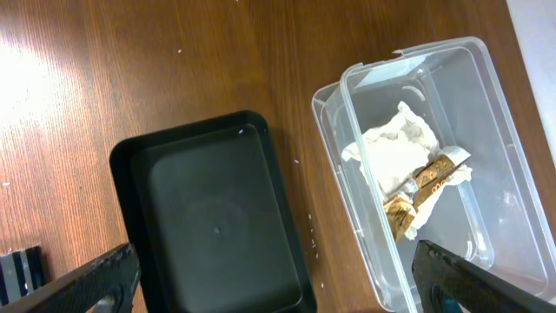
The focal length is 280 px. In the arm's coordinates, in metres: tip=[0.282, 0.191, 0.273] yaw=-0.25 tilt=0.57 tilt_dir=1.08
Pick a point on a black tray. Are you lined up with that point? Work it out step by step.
Black tray: at (195, 170)
Going straight down, the gripper lands at: (246, 202)
Offset right in the picture: about -0.066 m
Offset up in the picture: about 0.041 m
Picture right, in the arm's axes = (cos(yaw), sin(yaw)) = (cos(-0.25), sin(-0.25)) = (0.969, -0.247)
Picture up, in the arm's axes = (-sin(yaw), cos(yaw)) = (0.247, 0.969)
Move = offset right * picture right + offset up * picture up = -0.066 * (0.969, -0.247) + 0.041 * (0.247, 0.969) = (-0.054, 0.056) m
New position = tip + move = (0.282, 0.191) + (-0.054, 0.056) = (0.228, 0.247) m
Distance to move = sqrt((-0.054)^2 + 0.056^2) = 0.078 m
Lined up (within 0.02 m)? 0.078 >= 0.02, so no
